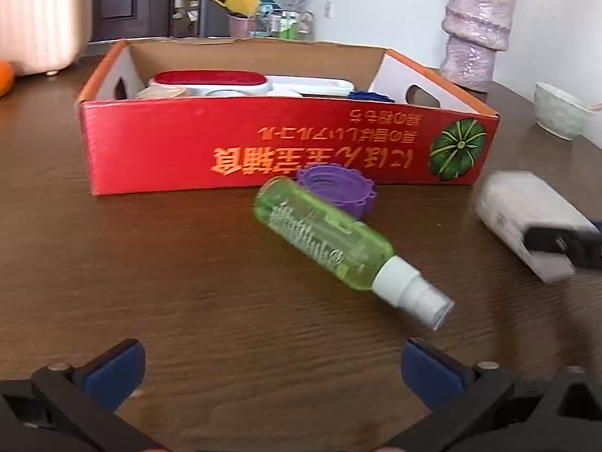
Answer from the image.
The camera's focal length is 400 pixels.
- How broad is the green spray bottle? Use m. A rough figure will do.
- About 0.03m
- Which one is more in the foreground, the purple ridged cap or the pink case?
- The purple ridged cap
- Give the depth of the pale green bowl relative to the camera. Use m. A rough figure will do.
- About 0.50m
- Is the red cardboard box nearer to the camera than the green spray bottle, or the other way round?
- The green spray bottle
